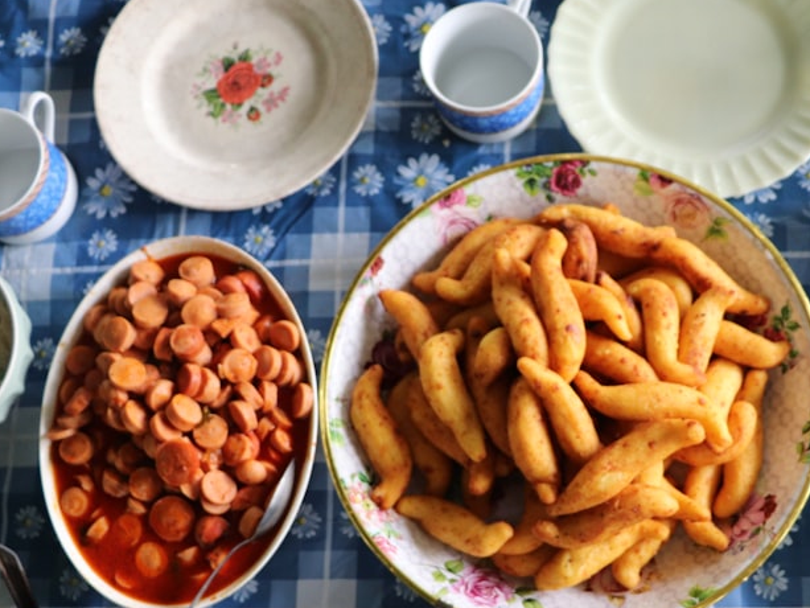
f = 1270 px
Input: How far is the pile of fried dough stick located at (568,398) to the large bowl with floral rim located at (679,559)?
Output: The distance is about 0.138 meters.
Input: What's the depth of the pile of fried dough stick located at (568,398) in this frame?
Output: I'd say 0.767 meters.
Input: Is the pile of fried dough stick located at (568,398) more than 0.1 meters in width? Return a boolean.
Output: True
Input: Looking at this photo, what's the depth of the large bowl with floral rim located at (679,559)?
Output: I'd estimate 0.824 meters.
